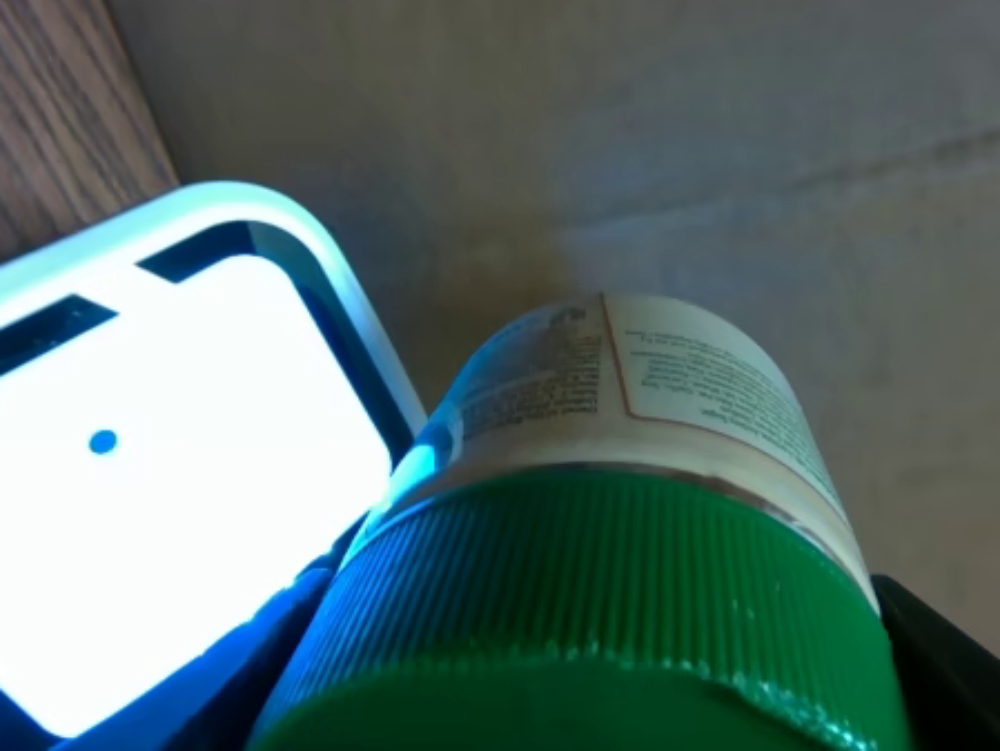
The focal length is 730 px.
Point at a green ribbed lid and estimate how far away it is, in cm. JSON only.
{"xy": [584, 607], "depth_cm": 6.0}
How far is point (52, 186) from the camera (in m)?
0.185
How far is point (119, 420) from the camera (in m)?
0.120
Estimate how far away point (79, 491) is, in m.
0.117
